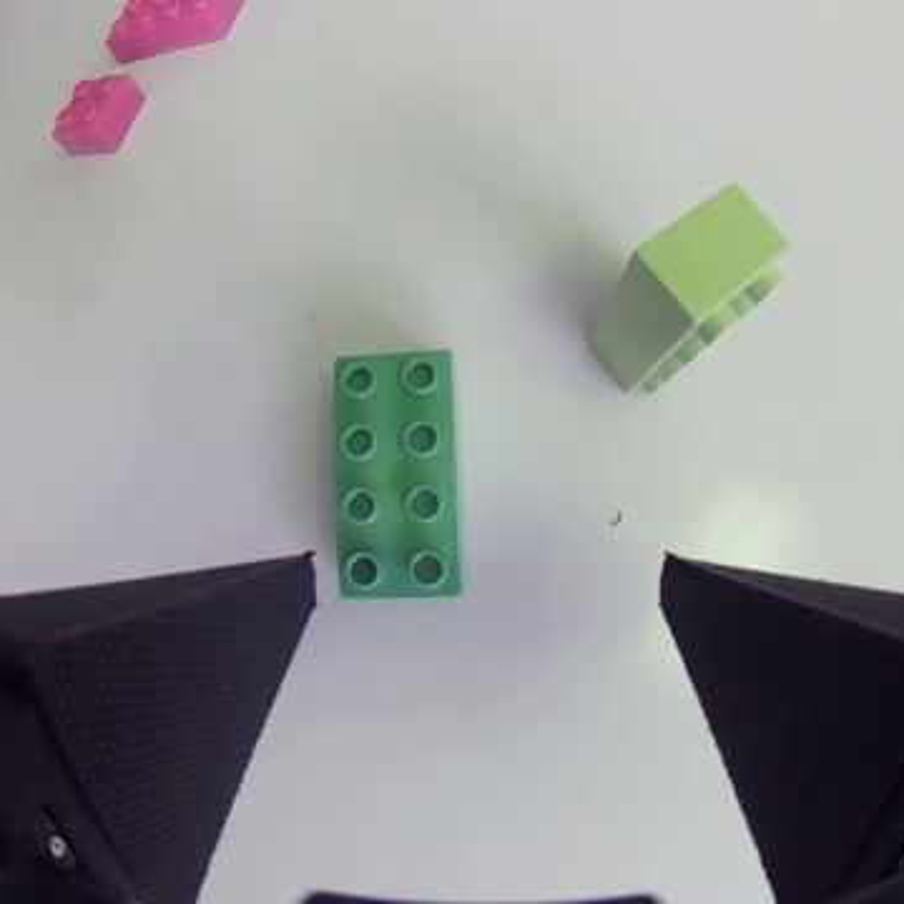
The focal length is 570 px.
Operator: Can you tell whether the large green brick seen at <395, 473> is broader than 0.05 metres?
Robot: no
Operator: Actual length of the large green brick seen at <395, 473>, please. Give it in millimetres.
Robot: Around 61 millimetres long.
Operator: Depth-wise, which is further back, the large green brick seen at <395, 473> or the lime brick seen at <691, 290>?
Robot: The large green brick is further.
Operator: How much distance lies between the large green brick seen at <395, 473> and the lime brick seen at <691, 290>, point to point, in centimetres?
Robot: It comes to 8.2 centimetres.
